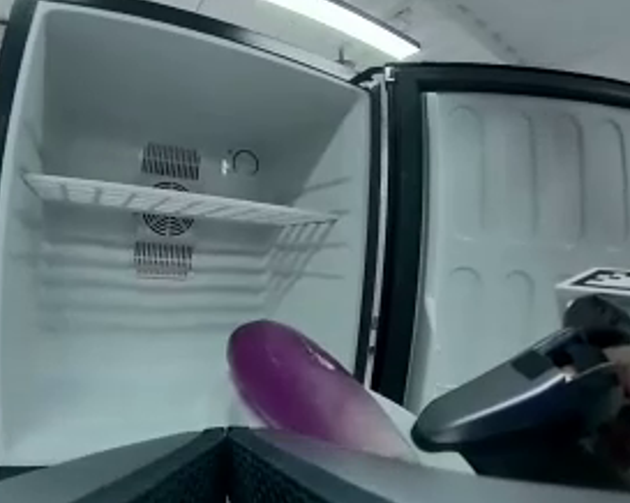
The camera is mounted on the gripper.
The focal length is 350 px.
sensor-to-eggplant at (308,384) distance - 6.2 inches
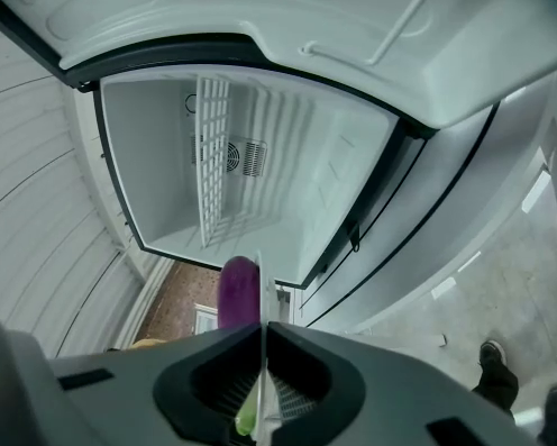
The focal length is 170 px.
sensor-to-eggplant at (238,291) distance - 5.3 inches
